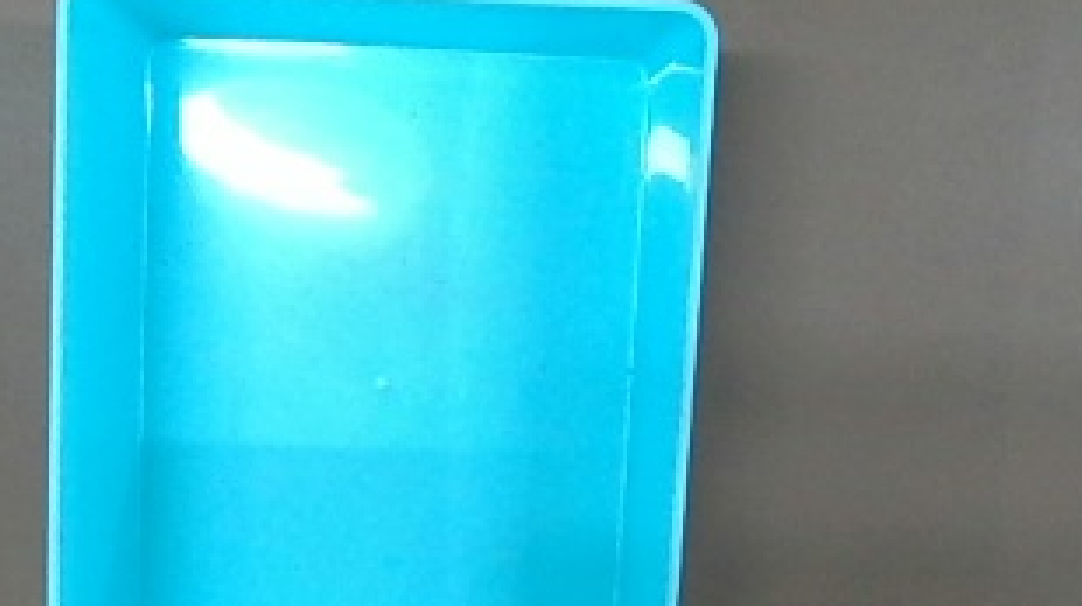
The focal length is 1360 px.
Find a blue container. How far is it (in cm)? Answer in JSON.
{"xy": [383, 397], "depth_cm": 61.6}
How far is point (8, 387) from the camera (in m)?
0.607
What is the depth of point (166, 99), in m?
0.595
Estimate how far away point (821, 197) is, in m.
0.608
